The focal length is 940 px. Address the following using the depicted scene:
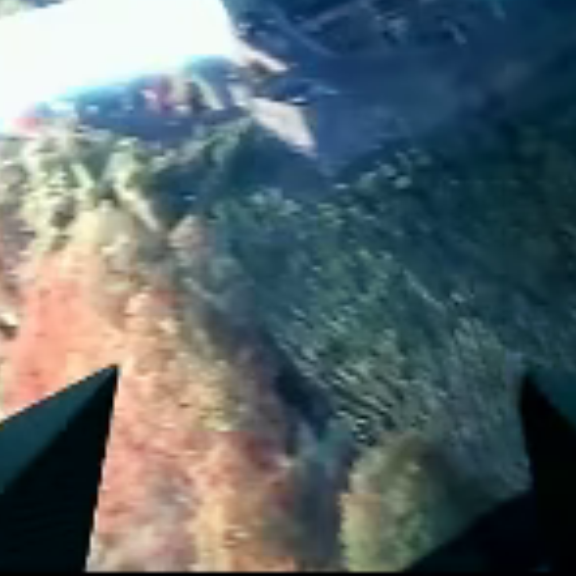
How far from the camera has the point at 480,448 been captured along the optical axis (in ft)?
1.58

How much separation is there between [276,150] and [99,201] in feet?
0.31

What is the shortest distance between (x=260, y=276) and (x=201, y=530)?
0.12 meters

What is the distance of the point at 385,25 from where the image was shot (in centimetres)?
50.2

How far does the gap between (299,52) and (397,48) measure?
0.06m

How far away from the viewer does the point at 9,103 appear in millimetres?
411

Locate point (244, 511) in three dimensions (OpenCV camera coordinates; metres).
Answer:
(-0.019, 0.100, 0.425)

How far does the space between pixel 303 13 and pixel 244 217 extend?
0.12 meters

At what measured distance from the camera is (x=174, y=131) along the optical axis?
0.44 metres

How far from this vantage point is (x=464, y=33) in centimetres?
52.4

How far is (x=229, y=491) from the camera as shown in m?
0.42

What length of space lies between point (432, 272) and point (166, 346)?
0.15 m

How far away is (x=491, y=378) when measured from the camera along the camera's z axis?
49.3cm

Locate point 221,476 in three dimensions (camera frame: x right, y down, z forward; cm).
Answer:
(-3.0, 8.4, 42.4)

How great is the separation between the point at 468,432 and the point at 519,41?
229 mm

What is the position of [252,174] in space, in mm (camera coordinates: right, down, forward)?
(-17, -55, 455)

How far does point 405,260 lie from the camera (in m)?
0.48

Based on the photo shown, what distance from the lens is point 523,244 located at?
1.696ft
